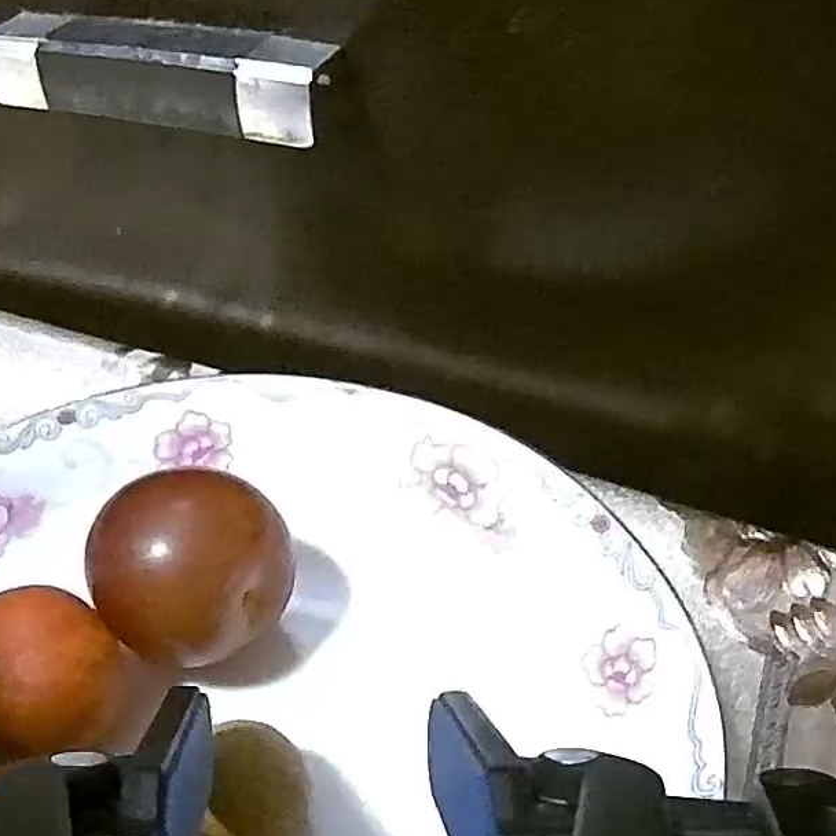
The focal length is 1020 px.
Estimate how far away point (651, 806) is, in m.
0.088
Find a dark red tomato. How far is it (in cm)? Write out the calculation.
Pixel: (189, 556)
Opposite edges: (104, 620), (273, 507)
Span in the image = √((273 - 104)² + (620 - 507)²) = 203 px
True span ≈ 4.0 cm
Depth = focal length × true span / span in the image = 1020 × 4.0 / 203 = 20.1 cm
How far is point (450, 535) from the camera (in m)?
0.224
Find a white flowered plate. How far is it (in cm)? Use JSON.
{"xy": [455, 563], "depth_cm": 22.1}
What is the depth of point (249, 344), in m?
0.283
